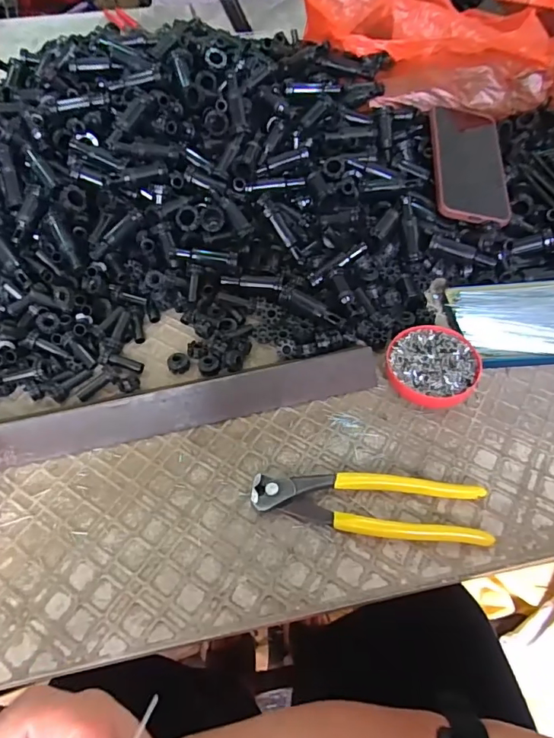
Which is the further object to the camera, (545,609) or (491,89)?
(545,609)

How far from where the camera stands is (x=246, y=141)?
526mm

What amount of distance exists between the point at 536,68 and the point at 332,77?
24.8 centimetres

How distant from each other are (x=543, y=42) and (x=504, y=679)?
2.347ft

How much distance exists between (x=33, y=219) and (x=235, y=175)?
0.211 meters

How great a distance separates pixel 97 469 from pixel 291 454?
0.153m

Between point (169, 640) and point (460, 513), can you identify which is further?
point (460, 513)

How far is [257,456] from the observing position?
14.97 inches

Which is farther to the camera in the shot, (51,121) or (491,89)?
(491,89)

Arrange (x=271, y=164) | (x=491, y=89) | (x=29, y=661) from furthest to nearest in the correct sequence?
(x=491, y=89), (x=271, y=164), (x=29, y=661)

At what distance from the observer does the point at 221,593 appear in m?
0.318

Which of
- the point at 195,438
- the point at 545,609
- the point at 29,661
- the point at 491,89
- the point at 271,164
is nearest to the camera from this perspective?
the point at 29,661

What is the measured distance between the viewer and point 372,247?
48.8cm

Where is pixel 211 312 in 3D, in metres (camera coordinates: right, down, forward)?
(-0.066, -0.056, 0.477)

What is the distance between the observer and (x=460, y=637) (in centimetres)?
53.5

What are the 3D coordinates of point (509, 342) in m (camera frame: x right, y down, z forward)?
(0.214, -0.024, 0.442)

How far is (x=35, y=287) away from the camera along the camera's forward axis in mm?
455

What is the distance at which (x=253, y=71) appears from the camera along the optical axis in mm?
574

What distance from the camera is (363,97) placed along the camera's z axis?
589 mm

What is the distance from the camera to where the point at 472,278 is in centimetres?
49.1

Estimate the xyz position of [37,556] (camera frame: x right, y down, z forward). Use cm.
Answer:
(-16.8, 13.2, 33.7)

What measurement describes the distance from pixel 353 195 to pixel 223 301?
18.5cm

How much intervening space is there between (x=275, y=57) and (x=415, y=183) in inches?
10.39
